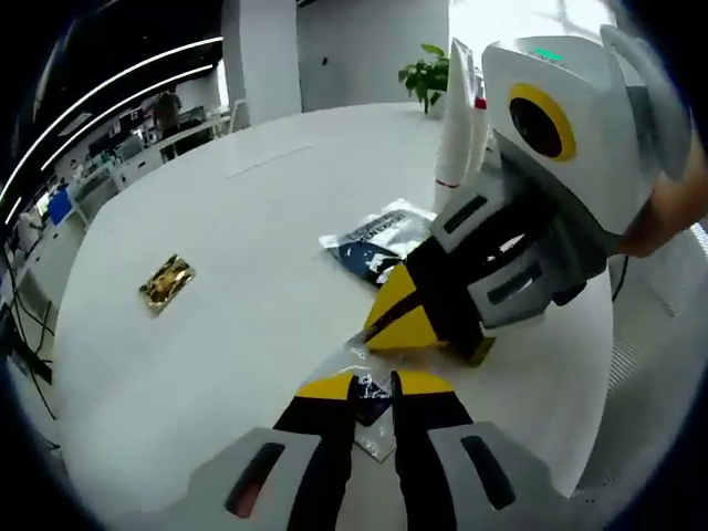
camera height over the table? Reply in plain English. It's 13.3cm up.
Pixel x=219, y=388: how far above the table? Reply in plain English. Its height is 0.0cm.
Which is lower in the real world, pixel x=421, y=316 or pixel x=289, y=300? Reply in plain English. Pixel x=289, y=300 is lower.
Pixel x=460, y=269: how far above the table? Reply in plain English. It's 5.6cm up.
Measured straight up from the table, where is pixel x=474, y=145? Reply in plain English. It's 8.0cm up.
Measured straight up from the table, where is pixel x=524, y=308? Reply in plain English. It's 6.5cm up.
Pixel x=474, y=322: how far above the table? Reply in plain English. Its height is 4.8cm.
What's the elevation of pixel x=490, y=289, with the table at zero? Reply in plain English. Its height is 6.2cm.
